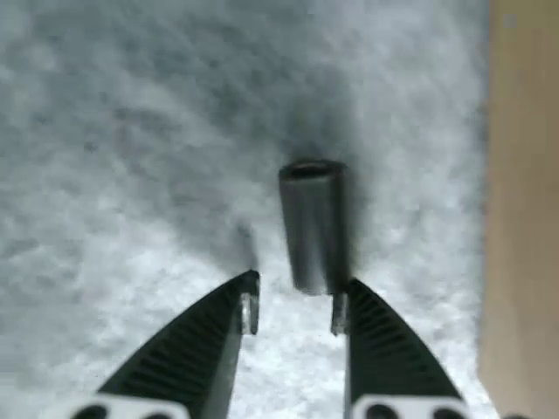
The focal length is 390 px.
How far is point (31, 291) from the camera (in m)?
0.127
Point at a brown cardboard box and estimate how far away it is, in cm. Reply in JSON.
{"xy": [524, 219], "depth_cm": 9.3}
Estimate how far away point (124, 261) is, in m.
0.124
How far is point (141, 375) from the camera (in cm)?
7.7
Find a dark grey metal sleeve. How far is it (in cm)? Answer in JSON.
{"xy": [312, 223], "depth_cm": 10.1}
